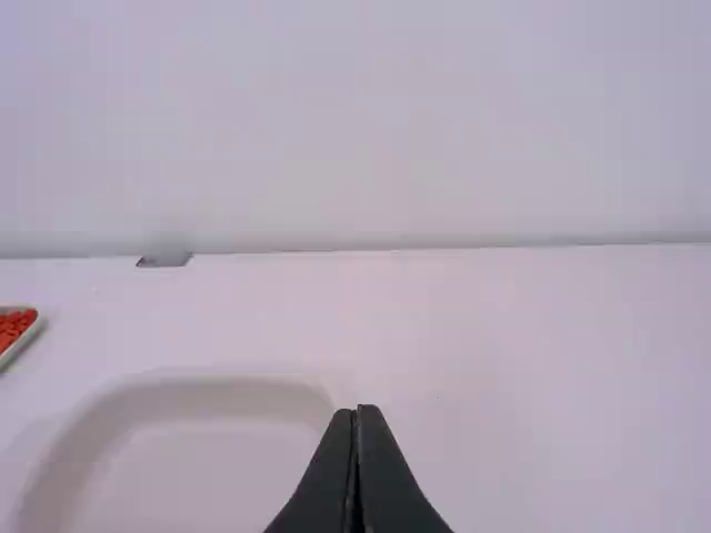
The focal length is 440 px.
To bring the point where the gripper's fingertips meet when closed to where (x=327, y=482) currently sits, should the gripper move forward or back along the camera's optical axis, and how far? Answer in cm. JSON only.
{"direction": "back", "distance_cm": 3.2}

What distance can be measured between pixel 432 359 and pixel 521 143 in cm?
30.9

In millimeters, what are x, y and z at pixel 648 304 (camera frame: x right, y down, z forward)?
(314, 36, 465)

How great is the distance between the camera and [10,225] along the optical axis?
578mm

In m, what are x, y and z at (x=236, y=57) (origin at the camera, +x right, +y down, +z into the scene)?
(-0.135, -0.241, 0.485)

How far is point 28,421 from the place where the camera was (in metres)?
0.34

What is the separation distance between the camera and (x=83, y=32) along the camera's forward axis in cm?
47.0

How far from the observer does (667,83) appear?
50.6 cm

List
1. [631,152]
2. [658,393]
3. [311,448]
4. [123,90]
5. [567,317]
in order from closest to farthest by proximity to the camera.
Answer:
[311,448] < [658,393] < [567,317] < [123,90] < [631,152]

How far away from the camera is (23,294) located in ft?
1.64

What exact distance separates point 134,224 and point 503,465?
0.53m

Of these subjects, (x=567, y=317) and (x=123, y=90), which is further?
(x=123, y=90)

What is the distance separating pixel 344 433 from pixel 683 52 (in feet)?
2.03

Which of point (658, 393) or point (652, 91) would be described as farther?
point (652, 91)

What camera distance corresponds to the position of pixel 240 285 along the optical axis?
1.677 feet

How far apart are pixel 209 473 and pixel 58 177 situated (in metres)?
0.46

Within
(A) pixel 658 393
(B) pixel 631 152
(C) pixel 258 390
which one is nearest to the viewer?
(C) pixel 258 390

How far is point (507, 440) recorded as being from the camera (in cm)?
32.2

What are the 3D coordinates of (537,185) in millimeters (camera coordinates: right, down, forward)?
(236, -112, 568)

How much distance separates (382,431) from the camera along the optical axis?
0.258ft

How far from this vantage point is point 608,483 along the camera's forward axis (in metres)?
0.29

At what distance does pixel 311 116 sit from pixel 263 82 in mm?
65

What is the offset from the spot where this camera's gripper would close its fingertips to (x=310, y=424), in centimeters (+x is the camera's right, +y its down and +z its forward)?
(-3.5, 7.9, 22.8)

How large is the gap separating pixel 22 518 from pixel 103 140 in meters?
0.43

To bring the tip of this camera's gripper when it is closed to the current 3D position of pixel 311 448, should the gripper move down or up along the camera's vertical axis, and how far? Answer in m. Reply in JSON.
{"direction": "down", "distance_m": 0.092}

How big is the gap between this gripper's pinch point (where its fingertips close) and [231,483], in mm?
239

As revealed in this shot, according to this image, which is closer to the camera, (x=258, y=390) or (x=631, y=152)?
(x=258, y=390)
